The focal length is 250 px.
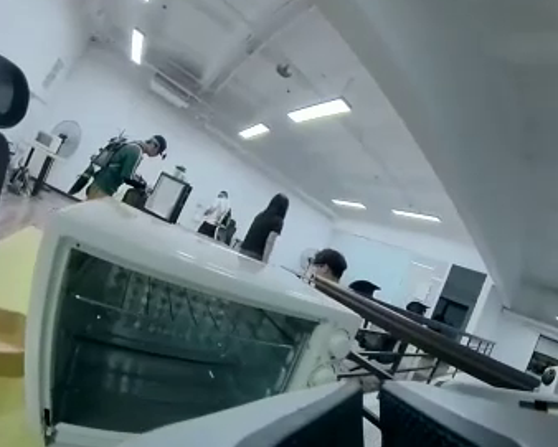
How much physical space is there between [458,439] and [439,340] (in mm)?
856

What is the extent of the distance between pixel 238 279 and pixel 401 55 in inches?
56.01

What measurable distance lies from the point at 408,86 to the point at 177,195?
233.4 cm

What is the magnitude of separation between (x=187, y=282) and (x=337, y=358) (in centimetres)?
26.9

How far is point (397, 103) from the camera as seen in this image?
4.530ft

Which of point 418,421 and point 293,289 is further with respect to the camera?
point 293,289

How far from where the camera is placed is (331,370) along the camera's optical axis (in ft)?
1.209

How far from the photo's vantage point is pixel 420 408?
0.061m

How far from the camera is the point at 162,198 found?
2735 mm

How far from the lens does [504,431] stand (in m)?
0.035

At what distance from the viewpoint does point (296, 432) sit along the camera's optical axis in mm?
57

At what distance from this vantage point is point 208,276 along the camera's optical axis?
284 millimetres

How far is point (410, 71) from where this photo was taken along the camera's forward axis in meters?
1.173

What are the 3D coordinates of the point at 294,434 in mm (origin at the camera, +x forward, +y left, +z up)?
(57, 0, -58)

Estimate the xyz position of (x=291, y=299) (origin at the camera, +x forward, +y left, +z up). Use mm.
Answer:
(330, -13, -100)

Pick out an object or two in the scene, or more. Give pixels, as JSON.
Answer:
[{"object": "oven", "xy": [164, 338]}]
